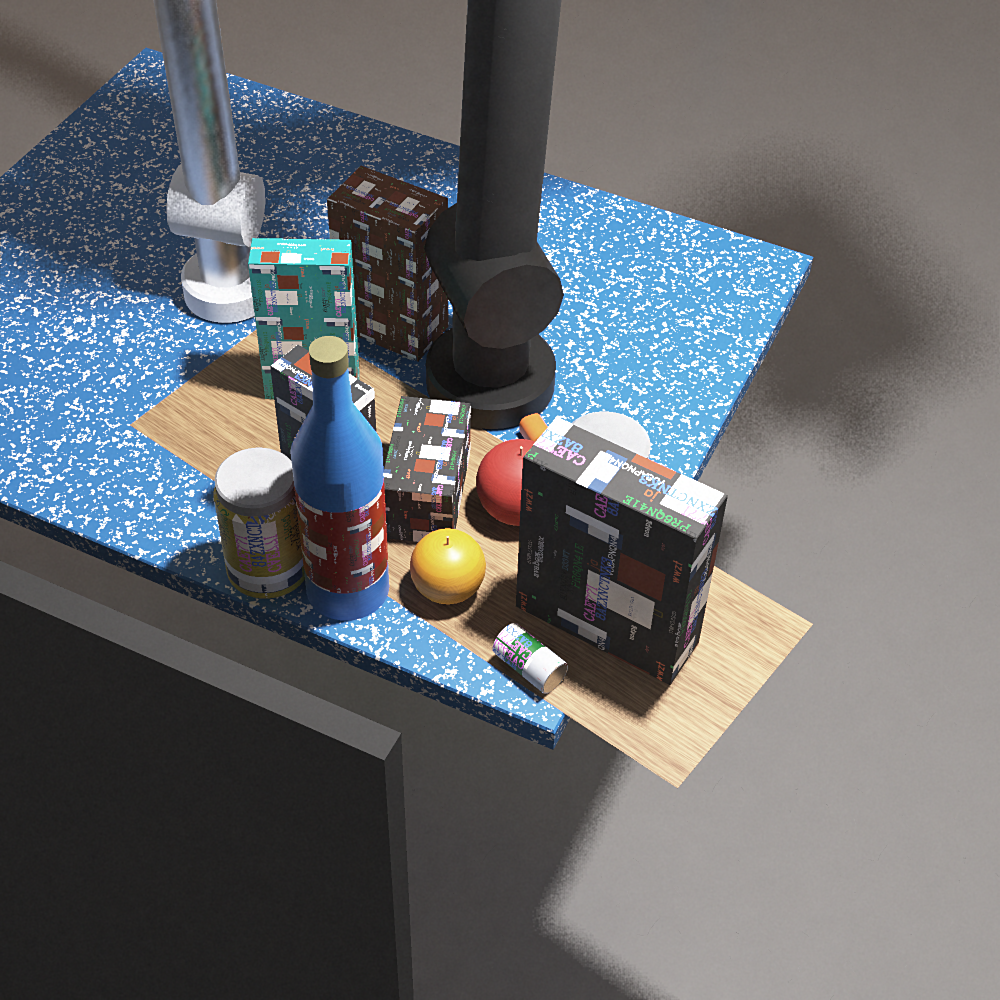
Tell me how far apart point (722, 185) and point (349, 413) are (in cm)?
196.8

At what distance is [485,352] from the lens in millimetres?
1554

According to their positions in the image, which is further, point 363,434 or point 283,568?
point 283,568

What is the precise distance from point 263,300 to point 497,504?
0.299 metres

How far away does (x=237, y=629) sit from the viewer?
7.781 ft

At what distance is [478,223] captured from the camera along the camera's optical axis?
1.440 m

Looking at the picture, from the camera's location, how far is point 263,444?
5.182ft

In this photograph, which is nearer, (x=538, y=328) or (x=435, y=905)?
(x=538, y=328)

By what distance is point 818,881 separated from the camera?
2.121 meters

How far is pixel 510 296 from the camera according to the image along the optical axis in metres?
1.479

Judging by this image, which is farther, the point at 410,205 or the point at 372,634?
the point at 410,205

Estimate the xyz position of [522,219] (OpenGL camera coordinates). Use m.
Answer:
(0.020, 0.253, -1.439)

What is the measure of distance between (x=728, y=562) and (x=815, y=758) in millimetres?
363

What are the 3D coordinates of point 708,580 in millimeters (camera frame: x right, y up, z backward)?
(177, -68, -1353)

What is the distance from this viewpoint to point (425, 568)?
1.414m

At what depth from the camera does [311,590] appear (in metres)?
1.431

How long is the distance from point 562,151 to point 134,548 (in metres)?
1.874
